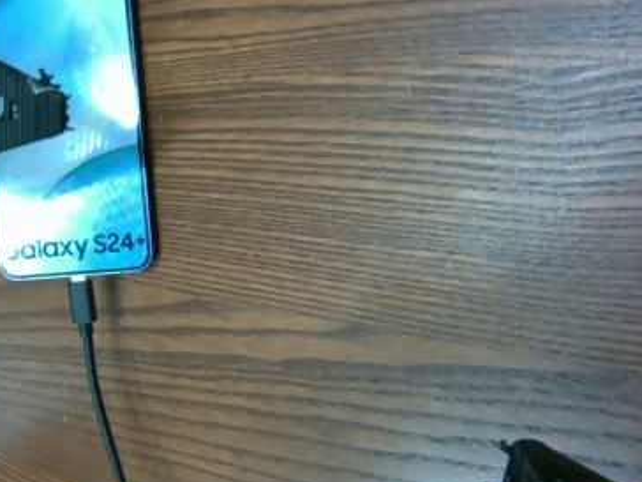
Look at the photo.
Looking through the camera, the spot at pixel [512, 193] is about 20 centimetres away.
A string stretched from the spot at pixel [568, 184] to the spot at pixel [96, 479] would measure 26 centimetres.
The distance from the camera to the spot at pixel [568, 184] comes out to 19 centimetres.
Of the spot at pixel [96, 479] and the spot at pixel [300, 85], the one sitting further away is the spot at pixel [96, 479].
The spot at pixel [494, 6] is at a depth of 19 centimetres.
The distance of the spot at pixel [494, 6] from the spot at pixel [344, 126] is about 6 centimetres.
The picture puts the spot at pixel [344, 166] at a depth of 22 centimetres.
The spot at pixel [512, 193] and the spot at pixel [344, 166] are 6 centimetres apart.
